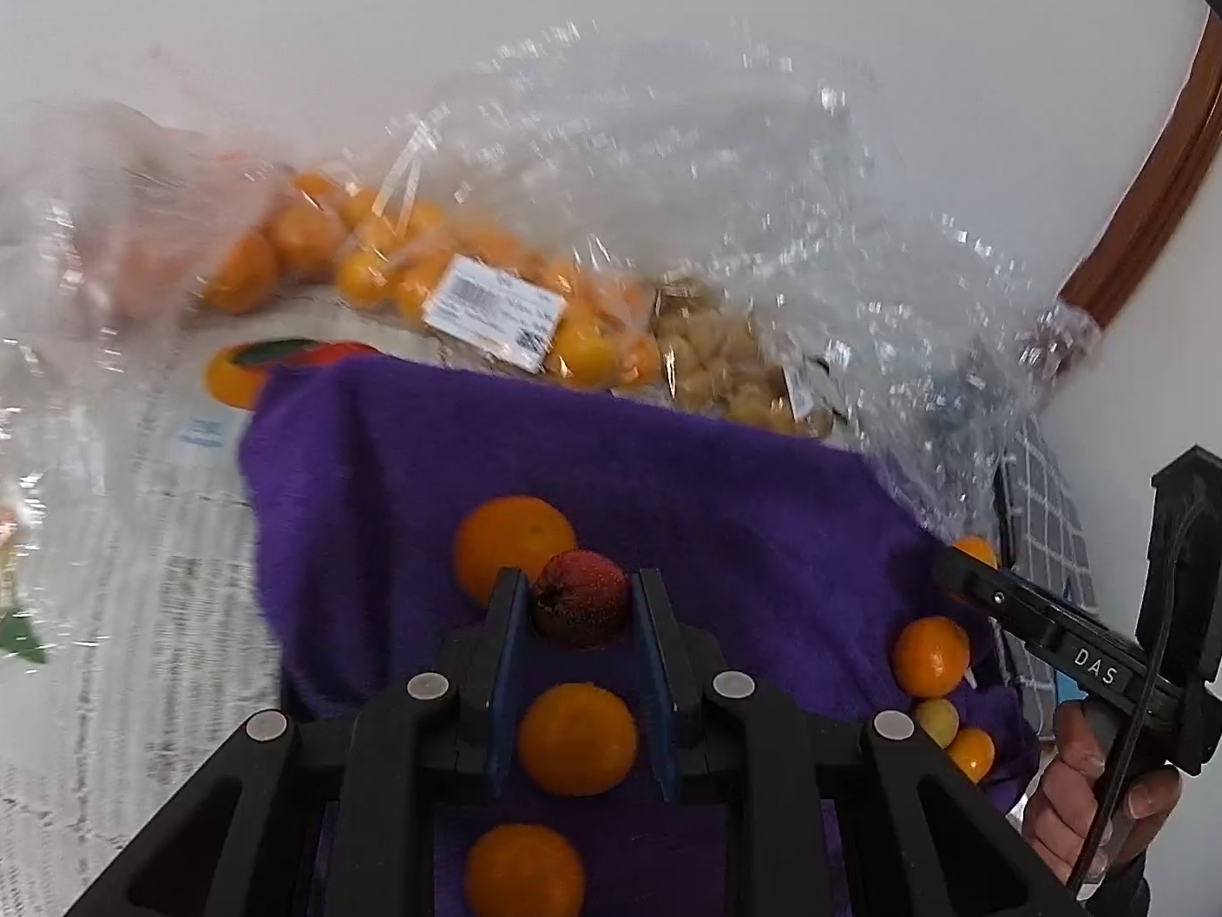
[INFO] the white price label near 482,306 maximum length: 0.058 meters
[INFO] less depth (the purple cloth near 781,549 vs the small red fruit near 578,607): the small red fruit
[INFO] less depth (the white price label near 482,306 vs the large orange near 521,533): the large orange
